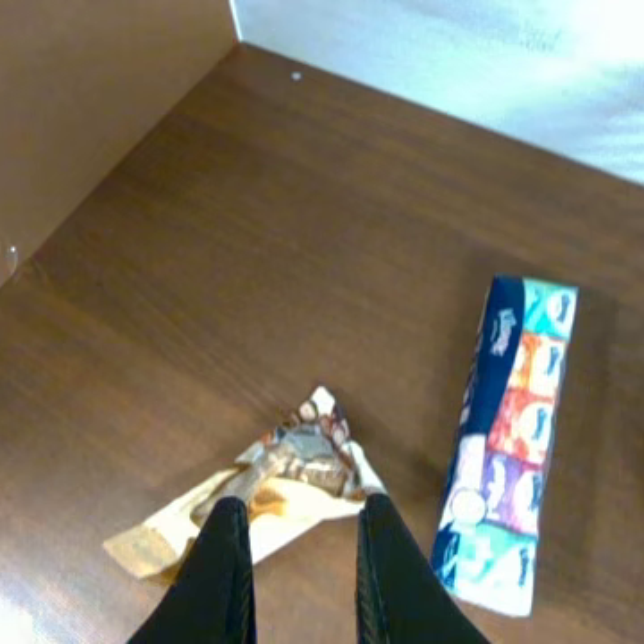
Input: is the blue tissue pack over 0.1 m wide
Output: No
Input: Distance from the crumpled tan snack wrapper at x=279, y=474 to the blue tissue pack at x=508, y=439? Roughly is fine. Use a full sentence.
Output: The distance of the blue tissue pack from the crumpled tan snack wrapper is about 0.18 m.
